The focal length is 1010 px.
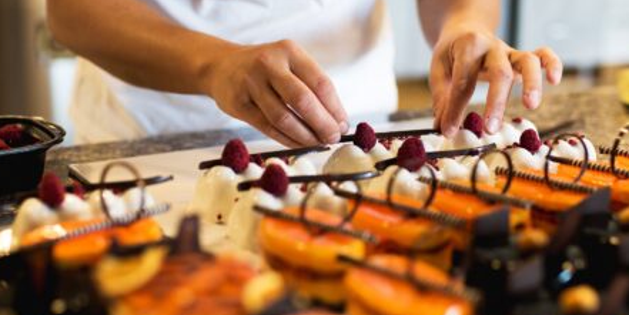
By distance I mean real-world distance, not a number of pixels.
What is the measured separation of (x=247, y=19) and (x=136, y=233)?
83 cm

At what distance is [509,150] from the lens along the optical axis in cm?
121

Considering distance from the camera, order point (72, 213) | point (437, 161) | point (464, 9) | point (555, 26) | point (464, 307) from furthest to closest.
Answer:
1. point (555, 26)
2. point (464, 9)
3. point (437, 161)
4. point (72, 213)
5. point (464, 307)

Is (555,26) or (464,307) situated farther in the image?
(555,26)

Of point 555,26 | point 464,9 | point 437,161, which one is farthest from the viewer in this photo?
point 555,26

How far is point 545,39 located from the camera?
13.8 feet

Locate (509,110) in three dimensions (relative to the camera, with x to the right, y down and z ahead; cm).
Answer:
(36, -9, 184)

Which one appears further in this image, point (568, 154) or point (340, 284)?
point (568, 154)

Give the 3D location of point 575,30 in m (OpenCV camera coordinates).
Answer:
(1.12, -0.54, 4.30)

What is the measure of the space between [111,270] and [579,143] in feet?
2.28

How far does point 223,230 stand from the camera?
1.13m

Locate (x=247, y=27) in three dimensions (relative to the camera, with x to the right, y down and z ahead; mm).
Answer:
(-112, -216, 1687)

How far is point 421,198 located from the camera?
105 centimetres

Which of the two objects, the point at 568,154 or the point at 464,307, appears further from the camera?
the point at 568,154

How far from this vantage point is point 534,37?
4156 millimetres

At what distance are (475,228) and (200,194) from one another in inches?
15.6

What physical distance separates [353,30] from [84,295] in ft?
3.64

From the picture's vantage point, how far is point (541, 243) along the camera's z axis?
862 millimetres

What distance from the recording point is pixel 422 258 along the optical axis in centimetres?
95

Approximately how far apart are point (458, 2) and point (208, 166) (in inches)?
29.1

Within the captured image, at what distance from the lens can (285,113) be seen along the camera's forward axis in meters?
1.22

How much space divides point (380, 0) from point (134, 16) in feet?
1.92

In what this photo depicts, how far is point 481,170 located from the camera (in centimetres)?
115
